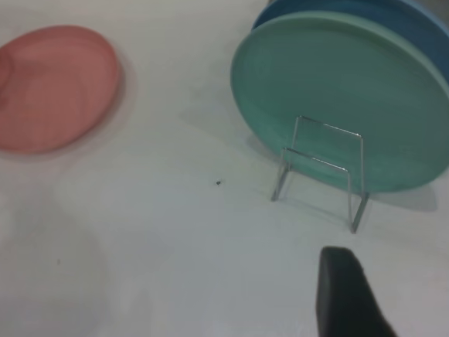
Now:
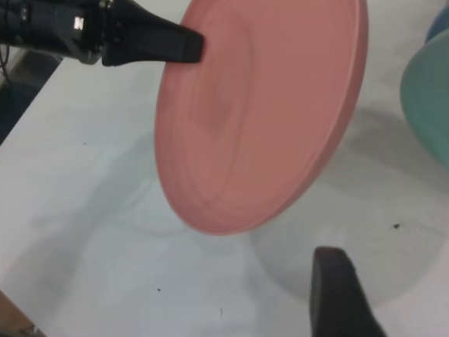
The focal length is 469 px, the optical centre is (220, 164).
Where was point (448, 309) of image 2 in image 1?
[253, 243]
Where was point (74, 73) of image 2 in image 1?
out of view
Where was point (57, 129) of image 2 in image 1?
out of view
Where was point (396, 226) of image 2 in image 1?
[217, 183]
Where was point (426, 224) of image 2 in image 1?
[240, 181]
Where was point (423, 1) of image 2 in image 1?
[245, 9]
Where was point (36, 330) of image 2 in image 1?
out of view
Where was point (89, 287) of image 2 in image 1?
out of view
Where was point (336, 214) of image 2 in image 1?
[170, 174]
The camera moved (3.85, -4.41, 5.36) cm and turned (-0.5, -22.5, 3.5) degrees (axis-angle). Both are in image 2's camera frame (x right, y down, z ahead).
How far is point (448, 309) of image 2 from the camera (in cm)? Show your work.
Same point in image 1: (253, 243)
Lens distortion: small
Corrected for the turn = (253, 243) rotated by (0.5, 22.5, -3.5) degrees = (459, 239)
Parallax in y = 239 - 309 = -70 px
Pixels from centre = 239 - 164 = 75 px
Depth = (focal length × move down - pixels from centre × move ahead) / parallax = (469 × (-4.41) - 75 × 5.36) / (-70) = (-2068.29 - 402) / (-70) = -2470.29 / (-70) = 35.3 cm
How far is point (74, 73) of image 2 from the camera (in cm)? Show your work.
Same point in image 1: out of view, so can't triangulate
Depth ≈ 83.5 cm
